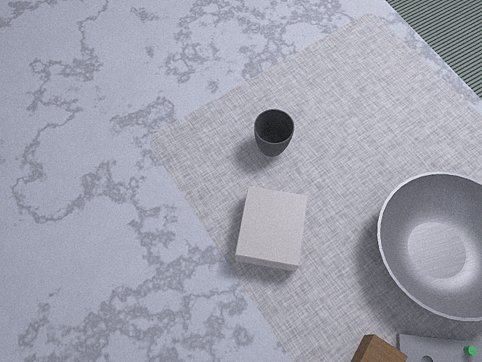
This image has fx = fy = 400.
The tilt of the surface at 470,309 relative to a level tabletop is 56°.
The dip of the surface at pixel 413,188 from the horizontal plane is 59°.
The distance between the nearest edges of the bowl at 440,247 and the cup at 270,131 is 13 centimeters.
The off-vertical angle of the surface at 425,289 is 54°.
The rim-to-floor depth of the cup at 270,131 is 5 centimeters.
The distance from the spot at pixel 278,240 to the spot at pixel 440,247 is 19 centimeters.
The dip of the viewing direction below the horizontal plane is 68°.
